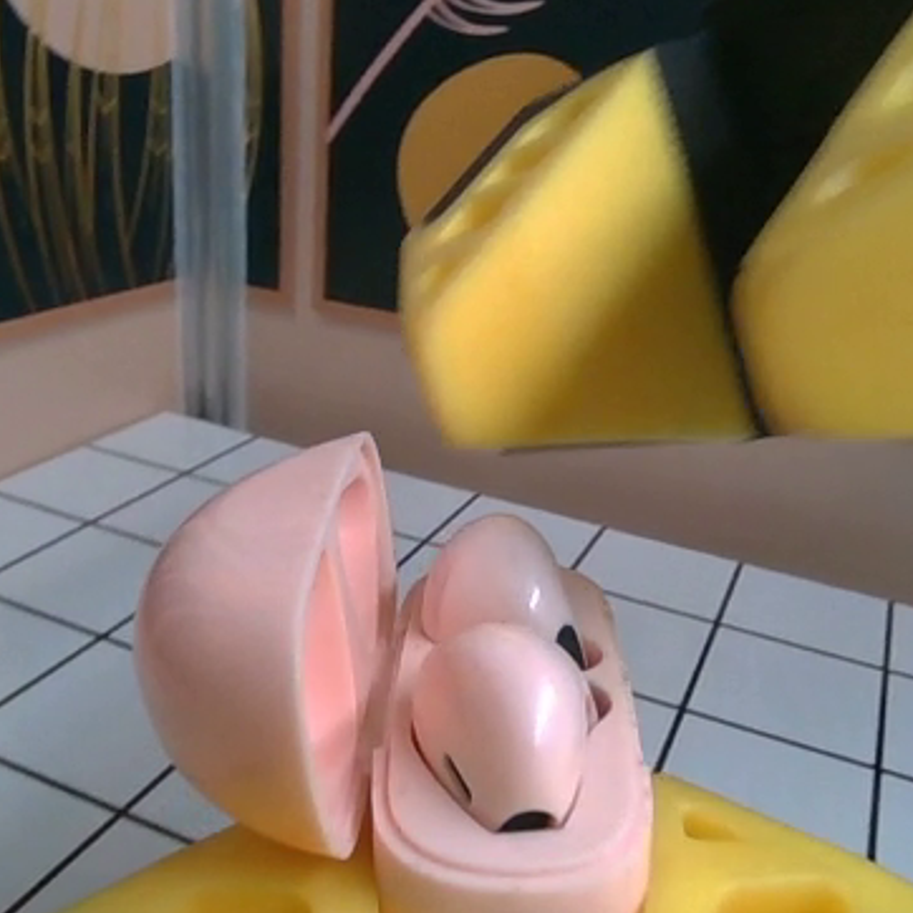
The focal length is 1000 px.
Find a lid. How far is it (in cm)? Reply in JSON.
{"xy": [271, 596], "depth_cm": 6.7}
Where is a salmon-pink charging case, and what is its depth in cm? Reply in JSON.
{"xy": [276, 646], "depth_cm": 6.4}
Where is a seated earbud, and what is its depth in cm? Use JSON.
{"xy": [500, 707], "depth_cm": 6.7}
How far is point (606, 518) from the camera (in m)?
0.791
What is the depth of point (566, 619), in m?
0.085
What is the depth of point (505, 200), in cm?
12.8
